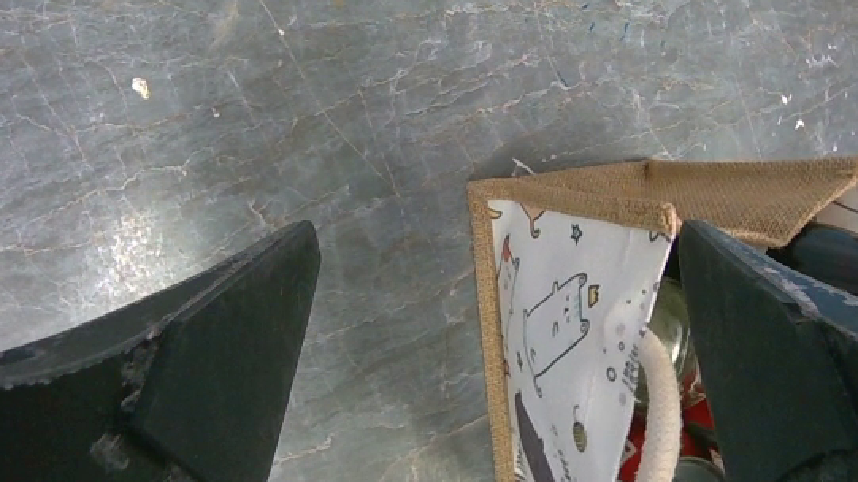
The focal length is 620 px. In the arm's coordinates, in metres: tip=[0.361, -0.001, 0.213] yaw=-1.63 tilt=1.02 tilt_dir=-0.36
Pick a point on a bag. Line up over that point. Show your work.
Bag: pixel (570, 244)
Spot straight below the gripper: (339, 210)
Gap right in the picture ≈ 0.083 m
Gap up in the picture ≈ -0.015 m
Picture right, in the arm's axes = (cos(yaw), sin(yaw)) = (cos(-1.63), sin(-1.63)) = (-0.059, -0.998)
Picture up, in the arm's axes = (-sin(yaw), cos(yaw)) = (0.998, -0.059)
Move = gap right × picture right + gap up × picture up = 0.083 × (-0.059, -0.998) + (-0.015) × (0.998, -0.059) = (-0.020, -0.082) m
Target = tip + move = (0.361, -0.001) + (-0.020, -0.082) = (0.341, -0.083) m
Distance to move = √((-0.020)² + (-0.082)²) = 0.084 m
Lined up to begin with (within 0.02 m)? 0.084 ≥ 0.02, so no
